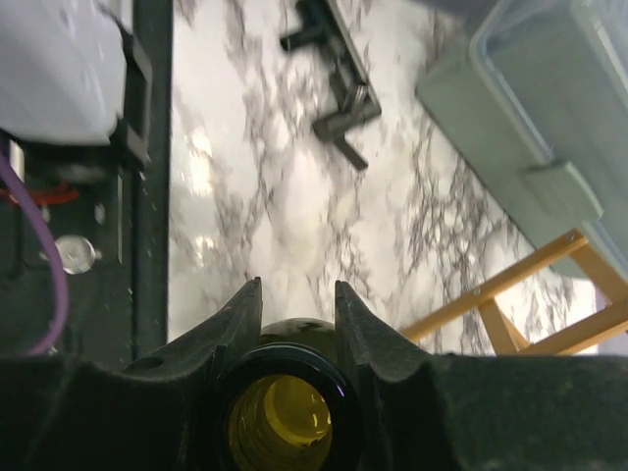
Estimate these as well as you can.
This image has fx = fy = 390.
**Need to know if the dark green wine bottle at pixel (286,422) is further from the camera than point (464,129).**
no

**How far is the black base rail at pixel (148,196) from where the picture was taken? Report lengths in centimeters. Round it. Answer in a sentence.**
Relative to the camera, the black base rail at pixel (148,196) sits at a depth of 35 centimeters.

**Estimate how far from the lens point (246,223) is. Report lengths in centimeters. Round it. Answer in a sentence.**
From where the picture was taken, point (246,223) is about 39 centimeters away.

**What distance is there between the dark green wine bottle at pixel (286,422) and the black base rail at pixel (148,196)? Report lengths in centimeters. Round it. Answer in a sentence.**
The distance separating the dark green wine bottle at pixel (286,422) and the black base rail at pixel (148,196) is roughly 31 centimeters.

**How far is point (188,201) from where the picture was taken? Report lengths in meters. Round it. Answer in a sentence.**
Point (188,201) is at a depth of 0.37 meters.

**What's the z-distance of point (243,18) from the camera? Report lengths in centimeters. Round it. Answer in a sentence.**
The depth of point (243,18) is 40 centimeters.

